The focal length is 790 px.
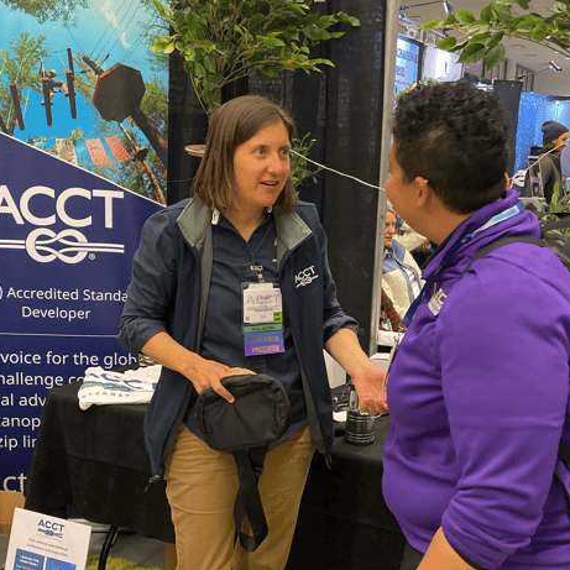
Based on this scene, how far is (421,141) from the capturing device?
3.45 ft

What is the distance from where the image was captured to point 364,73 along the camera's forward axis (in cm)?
307

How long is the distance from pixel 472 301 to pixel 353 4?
2346 millimetres

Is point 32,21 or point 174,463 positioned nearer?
point 174,463

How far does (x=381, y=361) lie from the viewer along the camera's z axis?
9.08 feet

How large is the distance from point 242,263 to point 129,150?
1436 millimetres

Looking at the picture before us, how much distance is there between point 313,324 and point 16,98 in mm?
1769

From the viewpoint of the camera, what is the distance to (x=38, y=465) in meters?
2.50

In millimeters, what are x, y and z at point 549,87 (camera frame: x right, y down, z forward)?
(6510, -4843, 20091)

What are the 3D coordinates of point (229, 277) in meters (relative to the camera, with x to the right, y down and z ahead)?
(-0.12, -0.02, 1.74)

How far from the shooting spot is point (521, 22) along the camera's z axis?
1928 millimetres

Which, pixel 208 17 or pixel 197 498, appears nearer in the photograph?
pixel 197 498

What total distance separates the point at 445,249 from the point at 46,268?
2265 mm

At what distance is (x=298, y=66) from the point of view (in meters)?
2.72

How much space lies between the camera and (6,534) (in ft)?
9.64

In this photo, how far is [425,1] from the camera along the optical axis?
30.1 feet

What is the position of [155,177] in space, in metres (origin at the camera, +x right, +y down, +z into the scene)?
(-0.50, -0.41, 3.06)

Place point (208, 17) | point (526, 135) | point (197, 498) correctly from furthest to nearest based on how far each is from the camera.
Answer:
point (526, 135) → point (208, 17) → point (197, 498)

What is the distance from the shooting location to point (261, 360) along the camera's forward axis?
1767mm

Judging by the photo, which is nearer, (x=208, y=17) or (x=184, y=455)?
(x=184, y=455)

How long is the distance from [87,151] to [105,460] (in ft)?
3.94

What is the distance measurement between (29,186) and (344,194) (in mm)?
1206

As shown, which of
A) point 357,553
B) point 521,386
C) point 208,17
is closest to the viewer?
point 521,386
